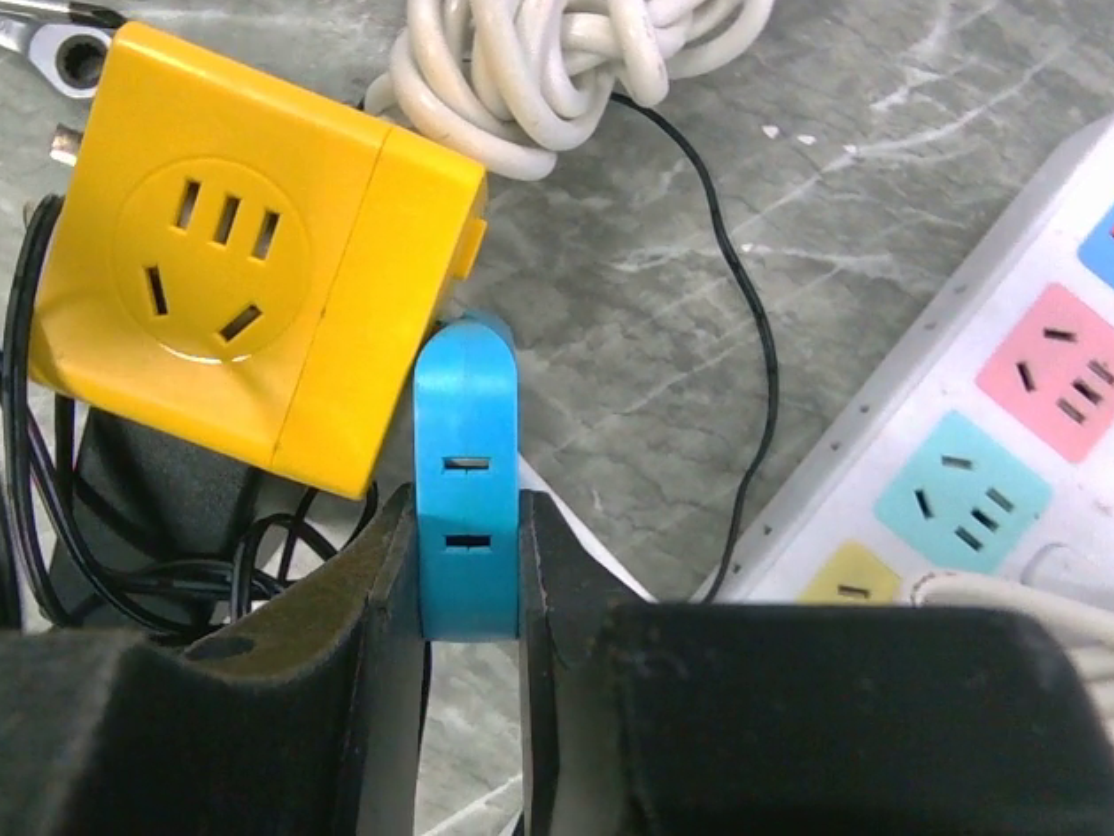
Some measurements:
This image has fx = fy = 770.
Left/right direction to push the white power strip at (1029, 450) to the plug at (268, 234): left.
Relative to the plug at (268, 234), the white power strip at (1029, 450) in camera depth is farther.
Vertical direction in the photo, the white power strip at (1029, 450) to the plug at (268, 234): up.
